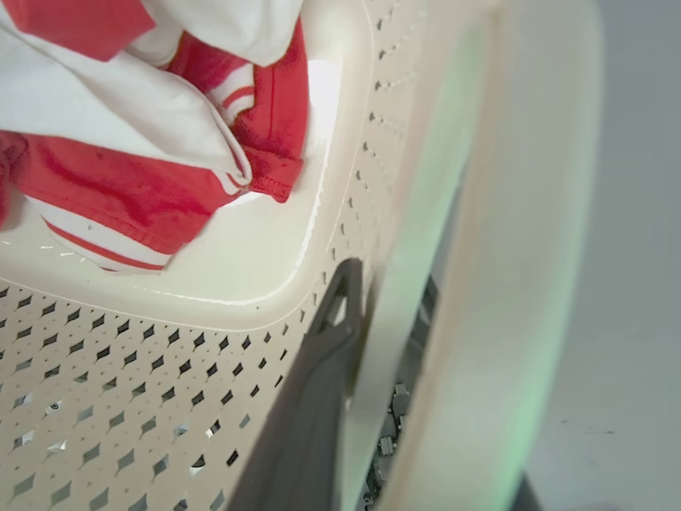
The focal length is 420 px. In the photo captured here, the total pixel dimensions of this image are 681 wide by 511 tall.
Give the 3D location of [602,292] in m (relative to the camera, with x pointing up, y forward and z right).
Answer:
(-0.020, 0.217, 0.140)

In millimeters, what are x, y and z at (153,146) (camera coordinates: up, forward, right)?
(40, 162, -69)

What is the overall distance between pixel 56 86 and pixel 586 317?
0.260 meters

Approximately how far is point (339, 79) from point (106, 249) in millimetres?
131

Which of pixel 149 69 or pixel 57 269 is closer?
pixel 149 69

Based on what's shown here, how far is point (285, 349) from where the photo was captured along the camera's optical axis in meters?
0.220

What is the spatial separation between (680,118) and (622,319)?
0.350ft

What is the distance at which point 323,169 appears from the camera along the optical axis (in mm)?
206

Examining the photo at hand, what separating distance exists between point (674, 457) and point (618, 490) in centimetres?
4.1

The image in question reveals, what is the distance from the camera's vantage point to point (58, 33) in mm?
119

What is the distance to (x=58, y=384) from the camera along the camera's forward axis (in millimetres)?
196

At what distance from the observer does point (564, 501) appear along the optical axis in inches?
10.53

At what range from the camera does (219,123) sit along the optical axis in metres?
0.177

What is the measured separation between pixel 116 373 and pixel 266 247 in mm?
90

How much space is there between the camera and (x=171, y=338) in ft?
0.747

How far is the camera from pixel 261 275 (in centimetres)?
23.0

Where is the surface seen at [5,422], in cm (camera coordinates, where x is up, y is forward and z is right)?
(-6.8, 18.2, -13.7)

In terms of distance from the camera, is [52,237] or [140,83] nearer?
[140,83]

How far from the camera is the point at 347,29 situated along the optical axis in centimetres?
18.0

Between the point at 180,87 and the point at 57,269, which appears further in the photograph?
the point at 57,269

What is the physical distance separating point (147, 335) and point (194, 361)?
3.3 centimetres
